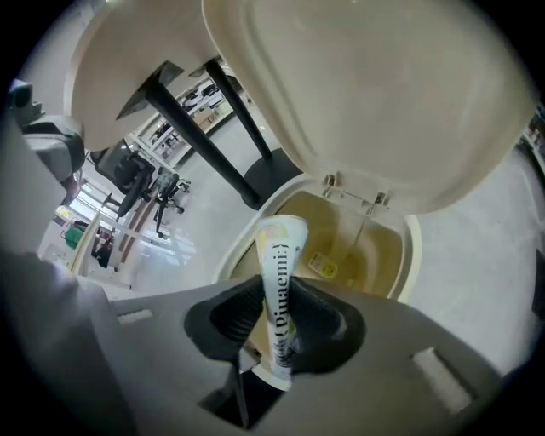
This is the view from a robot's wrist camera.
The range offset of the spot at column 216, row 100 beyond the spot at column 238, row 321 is 68.6 inches.
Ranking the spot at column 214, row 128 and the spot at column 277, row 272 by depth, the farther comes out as the spot at column 214, row 128.
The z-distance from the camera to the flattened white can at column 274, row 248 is 4.1 inches.
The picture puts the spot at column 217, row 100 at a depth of 71.2 inches.
